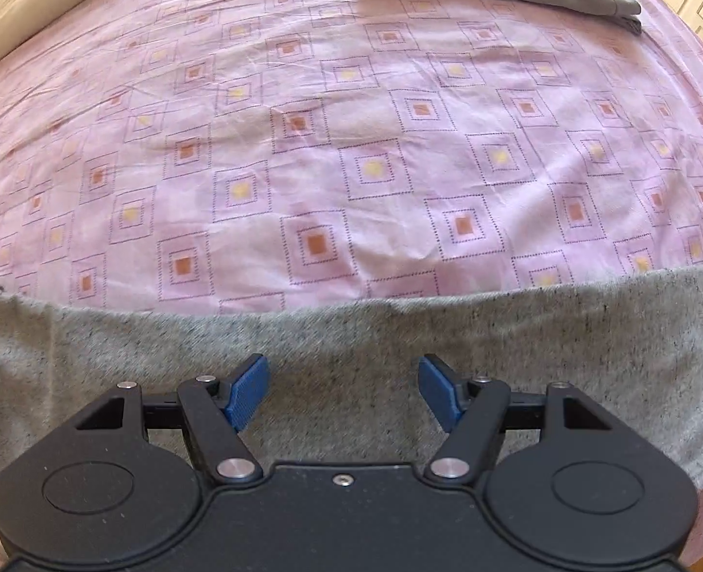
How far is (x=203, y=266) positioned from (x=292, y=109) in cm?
11.9

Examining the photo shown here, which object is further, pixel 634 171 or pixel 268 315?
pixel 634 171

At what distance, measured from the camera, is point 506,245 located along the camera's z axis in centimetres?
18.6

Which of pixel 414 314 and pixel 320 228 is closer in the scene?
pixel 414 314

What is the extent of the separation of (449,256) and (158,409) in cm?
15.3

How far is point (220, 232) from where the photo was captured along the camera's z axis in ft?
0.660

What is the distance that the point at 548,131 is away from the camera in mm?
209

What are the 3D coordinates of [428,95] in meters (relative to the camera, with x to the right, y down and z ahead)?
(0.053, -0.129, 0.219)

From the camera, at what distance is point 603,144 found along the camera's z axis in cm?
20.4

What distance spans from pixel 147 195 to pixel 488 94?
0.812 ft

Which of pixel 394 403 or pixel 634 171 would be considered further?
pixel 634 171

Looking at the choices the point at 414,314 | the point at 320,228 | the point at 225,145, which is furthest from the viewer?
the point at 225,145

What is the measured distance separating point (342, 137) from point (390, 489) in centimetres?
20.3

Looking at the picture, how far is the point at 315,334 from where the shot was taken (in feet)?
0.547

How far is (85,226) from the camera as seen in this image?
213mm

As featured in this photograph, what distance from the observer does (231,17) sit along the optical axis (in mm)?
259

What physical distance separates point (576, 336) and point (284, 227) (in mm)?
171

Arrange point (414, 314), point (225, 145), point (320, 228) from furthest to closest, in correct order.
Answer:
point (225, 145), point (320, 228), point (414, 314)

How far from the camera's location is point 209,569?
0.122 ft

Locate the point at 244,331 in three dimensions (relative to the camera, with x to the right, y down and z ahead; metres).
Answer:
(-0.052, 0.022, 0.170)

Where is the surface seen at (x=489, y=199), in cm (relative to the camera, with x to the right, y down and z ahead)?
(8.1, -5.0, 19.7)

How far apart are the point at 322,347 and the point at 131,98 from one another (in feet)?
0.889

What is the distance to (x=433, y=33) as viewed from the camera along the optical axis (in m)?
0.237
